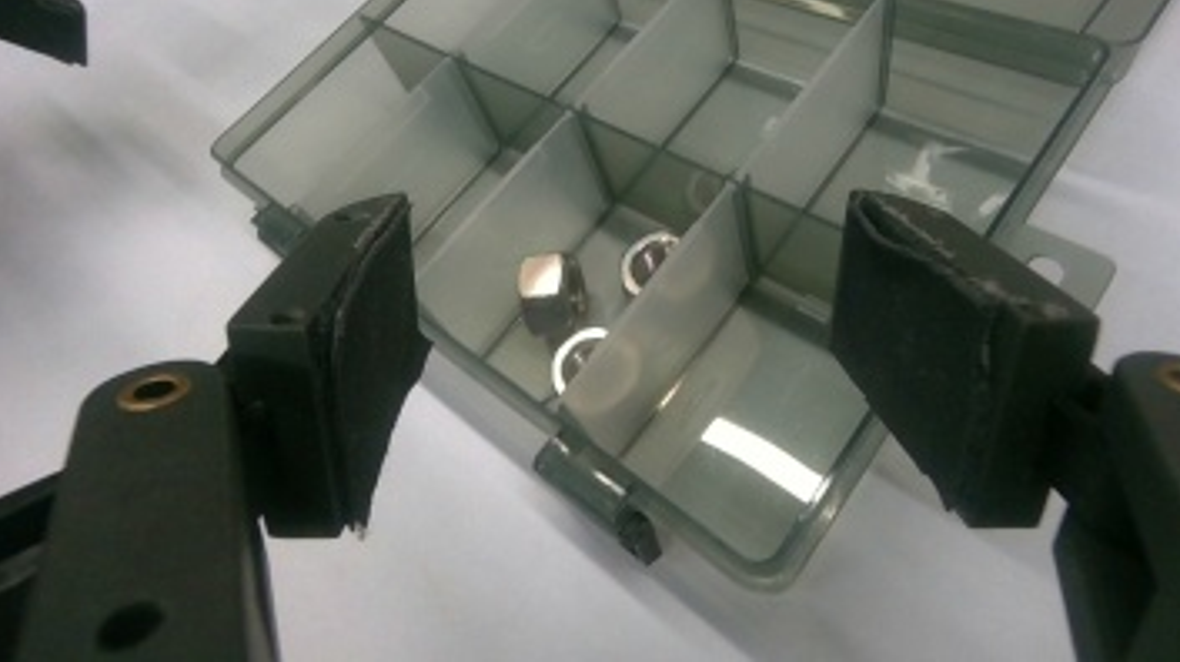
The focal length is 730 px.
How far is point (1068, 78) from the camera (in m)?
0.155
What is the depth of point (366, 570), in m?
0.180
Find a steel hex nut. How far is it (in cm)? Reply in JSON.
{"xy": [553, 279], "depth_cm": 18.6}
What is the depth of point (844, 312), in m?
0.097
